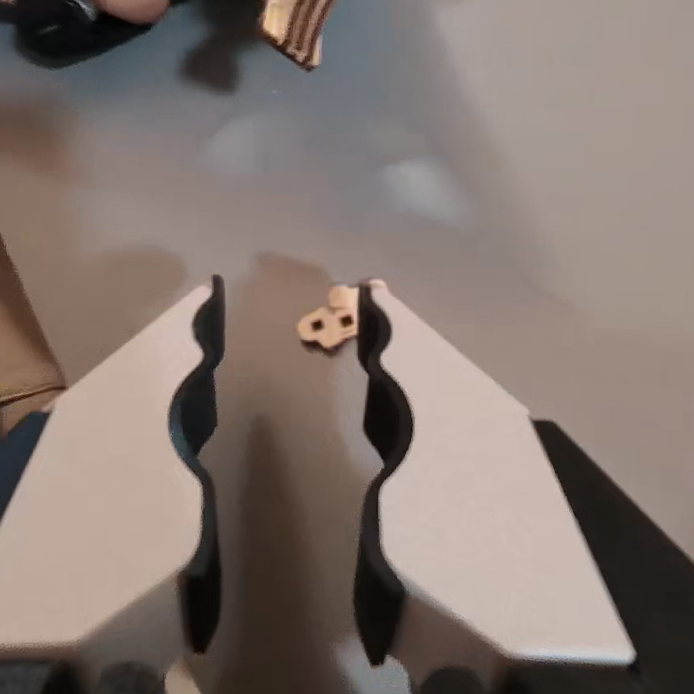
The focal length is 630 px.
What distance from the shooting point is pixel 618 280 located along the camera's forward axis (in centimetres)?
16.5

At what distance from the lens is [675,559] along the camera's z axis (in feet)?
0.249

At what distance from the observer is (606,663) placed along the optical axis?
6.5 centimetres

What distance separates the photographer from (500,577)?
7.2 cm

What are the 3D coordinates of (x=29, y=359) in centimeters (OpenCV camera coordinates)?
(-13.6, 0.5, 25.4)

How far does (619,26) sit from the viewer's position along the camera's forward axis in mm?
194

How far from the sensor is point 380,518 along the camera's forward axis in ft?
0.256

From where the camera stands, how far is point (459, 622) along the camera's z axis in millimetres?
67

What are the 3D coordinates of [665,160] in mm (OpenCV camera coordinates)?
(83, -50, 175)

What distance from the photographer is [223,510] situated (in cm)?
16.0

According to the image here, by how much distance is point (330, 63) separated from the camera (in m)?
0.209
